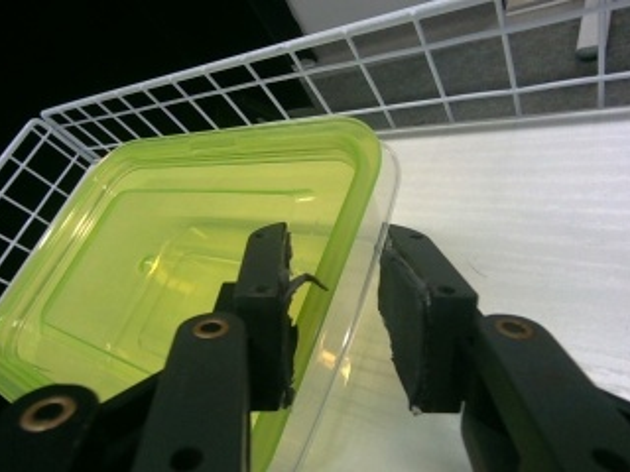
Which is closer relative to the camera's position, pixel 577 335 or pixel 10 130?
pixel 577 335

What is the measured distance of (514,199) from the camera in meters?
0.143

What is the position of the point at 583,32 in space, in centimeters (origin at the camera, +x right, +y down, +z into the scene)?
(75.8, -57.6, 123.0)

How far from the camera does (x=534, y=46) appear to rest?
4.380ft

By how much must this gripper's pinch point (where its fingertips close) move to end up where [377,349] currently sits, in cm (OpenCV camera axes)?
(1.5, 3.0, 2.6)

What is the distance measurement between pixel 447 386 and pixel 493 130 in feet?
0.377

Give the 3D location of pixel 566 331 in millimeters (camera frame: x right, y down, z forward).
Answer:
(67, 26, 117)

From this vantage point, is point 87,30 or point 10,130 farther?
point 87,30

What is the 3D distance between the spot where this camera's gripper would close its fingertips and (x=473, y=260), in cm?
5.3

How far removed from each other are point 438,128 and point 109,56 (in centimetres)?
129.9

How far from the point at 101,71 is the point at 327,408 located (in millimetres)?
1327

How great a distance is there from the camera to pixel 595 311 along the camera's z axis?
116 millimetres

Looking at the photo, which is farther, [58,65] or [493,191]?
[58,65]

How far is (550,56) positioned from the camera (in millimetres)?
1286

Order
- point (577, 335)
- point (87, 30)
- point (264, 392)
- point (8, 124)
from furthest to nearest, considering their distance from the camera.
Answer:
point (87, 30) > point (8, 124) > point (577, 335) > point (264, 392)

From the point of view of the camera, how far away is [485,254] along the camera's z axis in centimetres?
13.8

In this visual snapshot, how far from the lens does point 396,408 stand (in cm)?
12.6

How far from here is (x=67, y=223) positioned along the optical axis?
7.50 inches

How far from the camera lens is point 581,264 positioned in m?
0.123

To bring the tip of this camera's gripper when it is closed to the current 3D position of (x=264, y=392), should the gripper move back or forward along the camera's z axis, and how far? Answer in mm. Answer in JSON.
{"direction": "back", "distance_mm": 36}

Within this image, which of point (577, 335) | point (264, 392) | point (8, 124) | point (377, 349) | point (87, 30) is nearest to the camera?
point (264, 392)

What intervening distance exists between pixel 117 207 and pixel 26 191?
1076 mm

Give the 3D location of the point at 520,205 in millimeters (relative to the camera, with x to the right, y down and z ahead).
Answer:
(67, -10, 141)

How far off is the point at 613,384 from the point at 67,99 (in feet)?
4.351

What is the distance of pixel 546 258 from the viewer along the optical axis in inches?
5.06

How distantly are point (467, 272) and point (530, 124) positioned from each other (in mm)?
62

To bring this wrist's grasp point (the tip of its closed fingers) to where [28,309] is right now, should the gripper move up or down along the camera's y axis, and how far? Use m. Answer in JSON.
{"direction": "down", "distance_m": 0.025}
